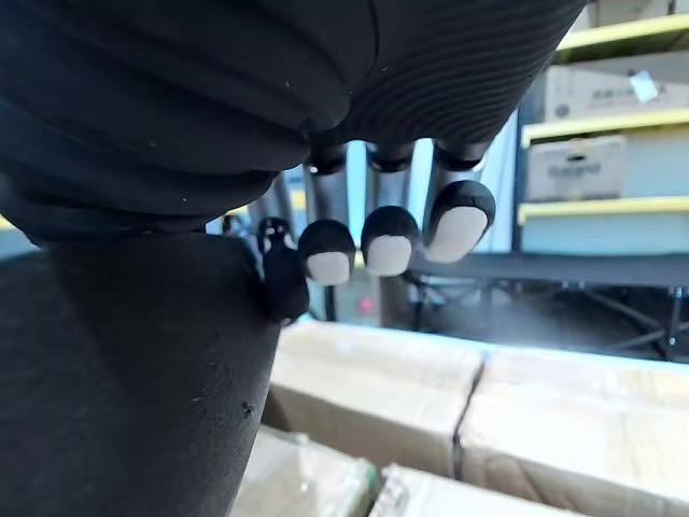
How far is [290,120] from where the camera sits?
0.06m

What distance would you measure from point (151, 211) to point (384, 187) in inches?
2.95

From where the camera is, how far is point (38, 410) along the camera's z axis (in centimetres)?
6.1

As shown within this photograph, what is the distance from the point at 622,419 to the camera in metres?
0.30

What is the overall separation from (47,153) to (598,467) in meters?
0.38

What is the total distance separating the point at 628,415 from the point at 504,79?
0.38 m

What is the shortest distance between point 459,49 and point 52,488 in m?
0.12

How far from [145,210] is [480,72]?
71 mm

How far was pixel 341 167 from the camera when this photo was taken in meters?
0.11

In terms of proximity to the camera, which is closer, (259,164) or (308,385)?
(259,164)

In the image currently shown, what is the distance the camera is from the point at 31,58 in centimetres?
4.0

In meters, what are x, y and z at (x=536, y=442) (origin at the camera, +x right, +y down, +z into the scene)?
(0.178, 0.152, 0.289)

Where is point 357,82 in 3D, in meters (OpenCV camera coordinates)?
(0.004, -0.038, 0.066)

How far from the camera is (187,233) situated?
0.09 metres

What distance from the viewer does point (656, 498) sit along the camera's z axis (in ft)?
0.77

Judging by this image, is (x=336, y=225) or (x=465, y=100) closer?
(x=465, y=100)

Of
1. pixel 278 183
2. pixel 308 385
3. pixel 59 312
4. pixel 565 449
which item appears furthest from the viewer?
pixel 308 385

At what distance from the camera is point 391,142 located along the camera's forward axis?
90 mm

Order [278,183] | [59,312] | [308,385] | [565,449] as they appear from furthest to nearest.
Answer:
1. [308,385]
2. [565,449]
3. [278,183]
4. [59,312]

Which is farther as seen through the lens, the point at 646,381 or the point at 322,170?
the point at 646,381

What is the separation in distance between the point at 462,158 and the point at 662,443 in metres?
0.35

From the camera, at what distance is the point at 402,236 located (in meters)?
0.11

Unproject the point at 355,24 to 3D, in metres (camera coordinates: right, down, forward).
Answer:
(0.003, -0.040, 0.053)
